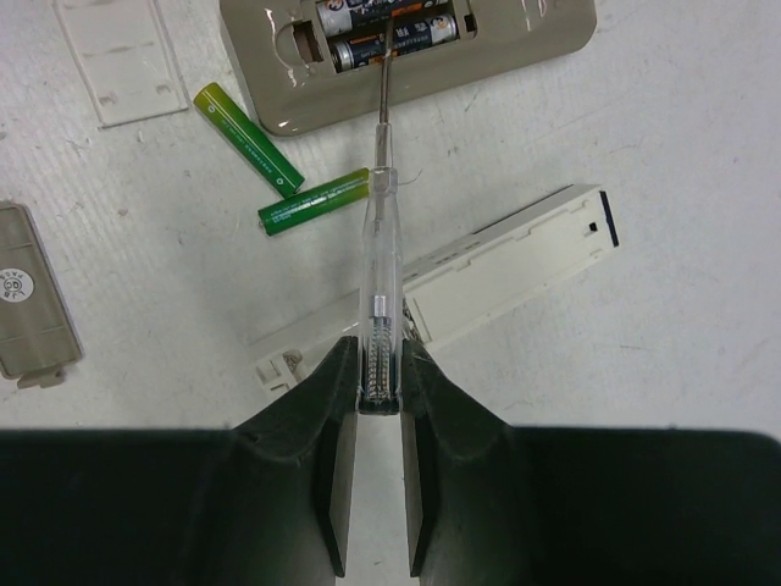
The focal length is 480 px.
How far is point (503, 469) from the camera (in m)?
0.036
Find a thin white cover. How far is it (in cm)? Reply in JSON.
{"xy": [120, 55], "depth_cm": 15.0}
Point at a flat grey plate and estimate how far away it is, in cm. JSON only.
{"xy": [31, 293], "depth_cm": 15.6}
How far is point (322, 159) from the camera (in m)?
0.176
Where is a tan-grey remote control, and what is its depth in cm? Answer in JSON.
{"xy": [525, 31], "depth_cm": 16.7}
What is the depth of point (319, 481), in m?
0.056
